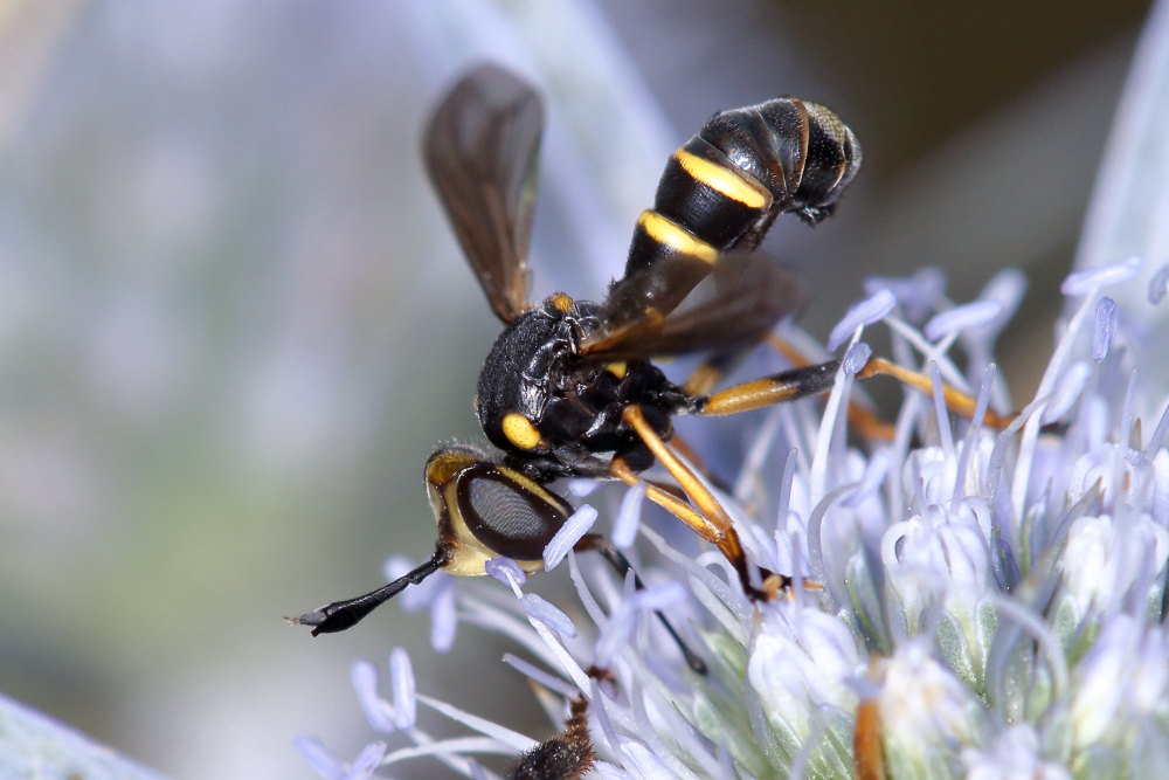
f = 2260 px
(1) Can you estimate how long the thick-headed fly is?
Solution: 12 millimeters
